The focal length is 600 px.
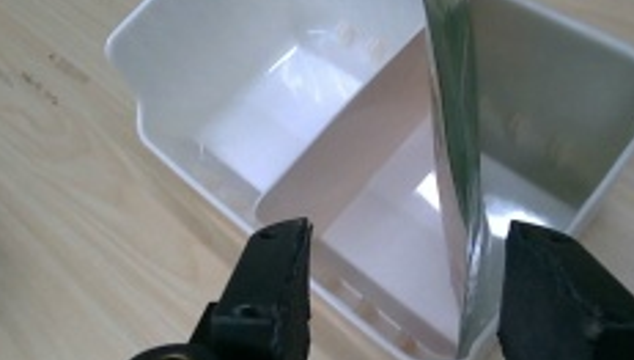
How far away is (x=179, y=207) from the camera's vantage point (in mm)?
363

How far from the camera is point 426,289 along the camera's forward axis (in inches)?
11.50

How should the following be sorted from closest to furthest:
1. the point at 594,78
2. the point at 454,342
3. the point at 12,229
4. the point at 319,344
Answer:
the point at 594,78 < the point at 454,342 < the point at 319,344 < the point at 12,229

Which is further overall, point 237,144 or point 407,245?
point 237,144

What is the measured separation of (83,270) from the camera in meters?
0.363

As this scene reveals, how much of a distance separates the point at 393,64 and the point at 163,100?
13.4cm

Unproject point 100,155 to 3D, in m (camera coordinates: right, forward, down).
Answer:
(-0.142, 0.402, -0.016)

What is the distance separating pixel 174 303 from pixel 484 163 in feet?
0.613

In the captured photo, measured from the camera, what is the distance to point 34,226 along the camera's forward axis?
0.390 metres

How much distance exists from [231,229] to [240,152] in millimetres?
49

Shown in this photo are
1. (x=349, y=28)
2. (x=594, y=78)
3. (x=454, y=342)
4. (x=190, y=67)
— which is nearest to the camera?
(x=594, y=78)

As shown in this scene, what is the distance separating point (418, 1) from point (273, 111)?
114 millimetres

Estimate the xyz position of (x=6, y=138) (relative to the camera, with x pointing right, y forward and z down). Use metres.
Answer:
(-0.219, 0.436, -0.028)

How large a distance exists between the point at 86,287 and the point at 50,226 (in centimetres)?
5.5

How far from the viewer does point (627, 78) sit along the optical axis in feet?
0.741

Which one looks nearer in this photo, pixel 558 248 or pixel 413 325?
pixel 558 248

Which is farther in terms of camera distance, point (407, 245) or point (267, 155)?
point (267, 155)

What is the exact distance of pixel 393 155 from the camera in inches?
13.03

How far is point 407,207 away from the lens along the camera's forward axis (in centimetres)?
31.5

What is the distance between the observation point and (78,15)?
473 millimetres

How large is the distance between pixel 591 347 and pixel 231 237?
287 mm

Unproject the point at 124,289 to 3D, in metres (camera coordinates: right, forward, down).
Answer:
(-0.111, 0.348, 0.064)

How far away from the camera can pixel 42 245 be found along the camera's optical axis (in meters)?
0.381
